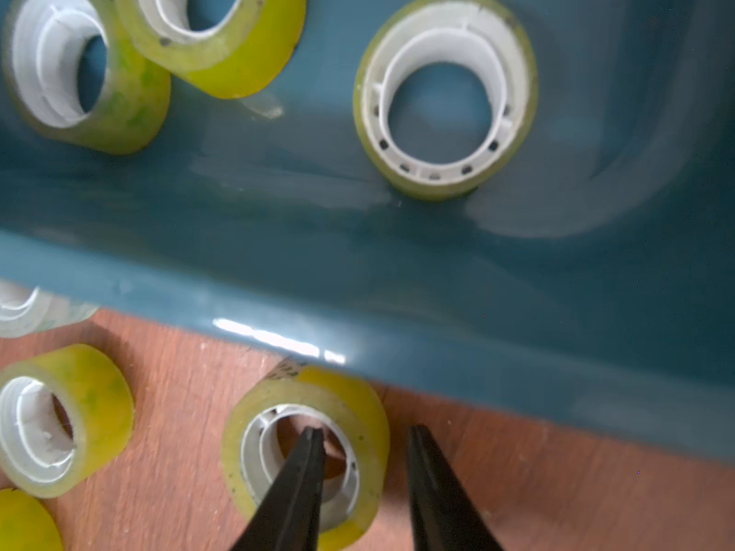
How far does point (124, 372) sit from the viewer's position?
0.388 feet

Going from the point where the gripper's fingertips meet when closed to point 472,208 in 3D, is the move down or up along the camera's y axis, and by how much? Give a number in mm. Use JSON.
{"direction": "up", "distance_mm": 67}

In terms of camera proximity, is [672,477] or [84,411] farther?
[84,411]

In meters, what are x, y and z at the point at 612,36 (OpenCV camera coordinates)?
(0.060, -0.054, 0.074)

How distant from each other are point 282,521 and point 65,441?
0.119 metres

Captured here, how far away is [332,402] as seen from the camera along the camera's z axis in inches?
3.23

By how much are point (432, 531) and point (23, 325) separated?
137mm

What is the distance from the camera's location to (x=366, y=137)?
0.237 feet

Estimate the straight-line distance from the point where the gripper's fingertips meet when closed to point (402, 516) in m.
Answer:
0.025

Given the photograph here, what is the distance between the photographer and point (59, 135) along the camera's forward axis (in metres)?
0.090

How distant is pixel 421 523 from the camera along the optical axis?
0.247 feet

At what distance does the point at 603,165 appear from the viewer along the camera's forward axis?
0.251ft

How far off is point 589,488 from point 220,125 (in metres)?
0.149

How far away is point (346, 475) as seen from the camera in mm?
87

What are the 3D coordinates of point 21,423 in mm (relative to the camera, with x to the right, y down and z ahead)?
(-125, 50, 114)

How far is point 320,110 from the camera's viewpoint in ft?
0.294

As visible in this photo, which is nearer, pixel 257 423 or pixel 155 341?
pixel 257 423

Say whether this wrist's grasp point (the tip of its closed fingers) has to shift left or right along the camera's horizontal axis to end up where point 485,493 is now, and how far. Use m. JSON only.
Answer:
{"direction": "right", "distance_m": 0.034}

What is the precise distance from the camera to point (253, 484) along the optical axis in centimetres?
9.1

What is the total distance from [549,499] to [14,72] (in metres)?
0.196

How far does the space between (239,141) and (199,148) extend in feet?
0.046

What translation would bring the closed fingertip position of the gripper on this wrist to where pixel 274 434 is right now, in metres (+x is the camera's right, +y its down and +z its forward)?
(-0.032, -0.002, 0.005)

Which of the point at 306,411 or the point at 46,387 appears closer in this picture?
the point at 306,411

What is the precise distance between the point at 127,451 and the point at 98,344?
0.041 metres

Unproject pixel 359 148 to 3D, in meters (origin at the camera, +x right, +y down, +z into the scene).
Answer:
(-0.002, -0.034, 0.088)
